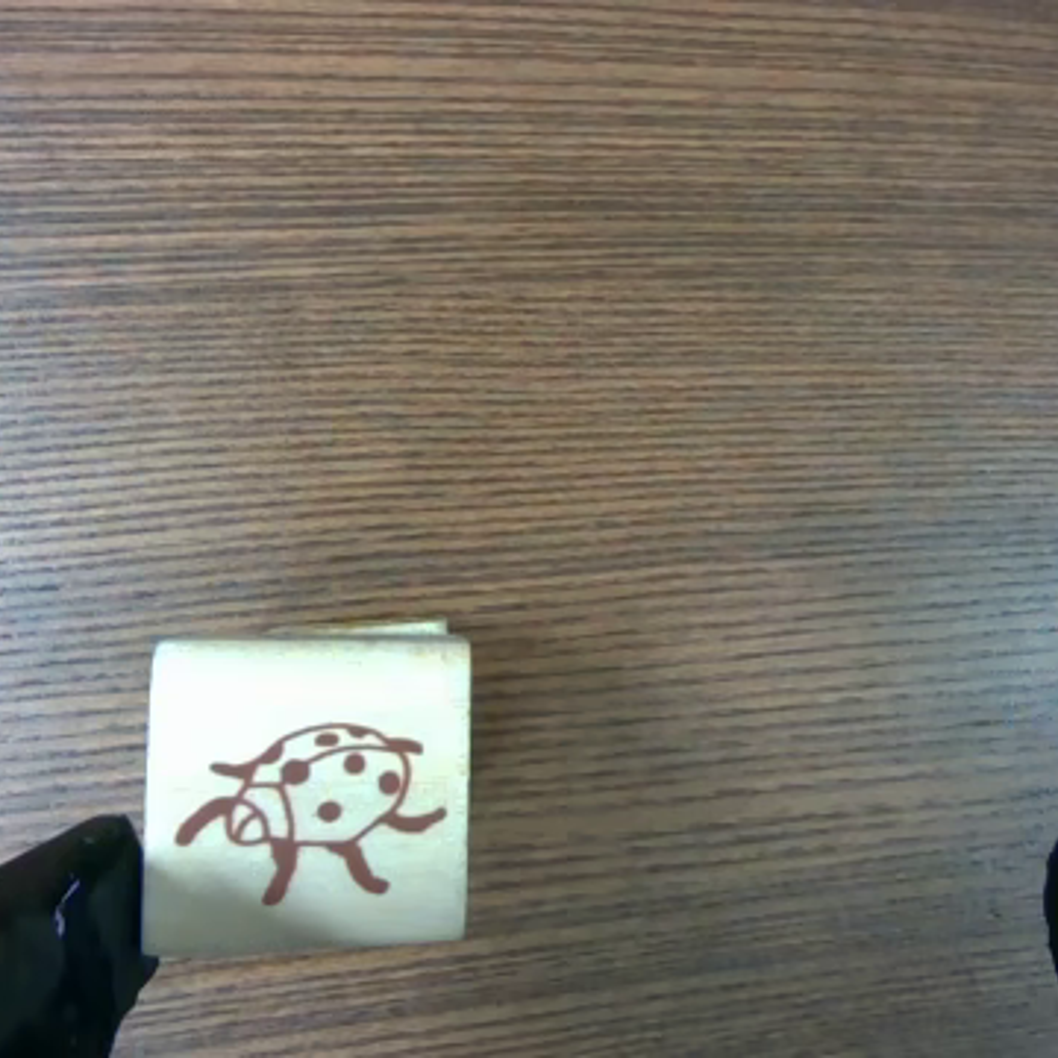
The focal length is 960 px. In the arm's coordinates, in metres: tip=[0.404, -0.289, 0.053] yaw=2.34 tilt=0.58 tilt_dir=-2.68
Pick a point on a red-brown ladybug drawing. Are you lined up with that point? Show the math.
Red-brown ladybug drawing: at (310, 833)
Going straight down, the gripper lands at: (534, 772)
Error right in the image ≈ -0.029 m
Error up in the image ≈ 0.004 m
Image right, in the arm's axes = (cos(yaw), sin(yaw)) = (cos(2.34), sin(2.34)) = (-0.696, 0.718)
Image up, in the arm's axes = (-sin(yaw), cos(yaw)) = (-0.718, -0.696)
Move = error right × image right + error up × image up = -0.029 × (-0.696, 0.718) + 0.004 × (-0.718, -0.696) = (0.017, -0.024) m
New position = tip + move = (0.404, -0.289) + (0.017, -0.024) = (0.421, -0.313) m
Distance to move = √(0.017² + (-0.024)²) = 0.029 m
Lined up (within 0.02 m)? 0.029 ≥ 0.02, so no
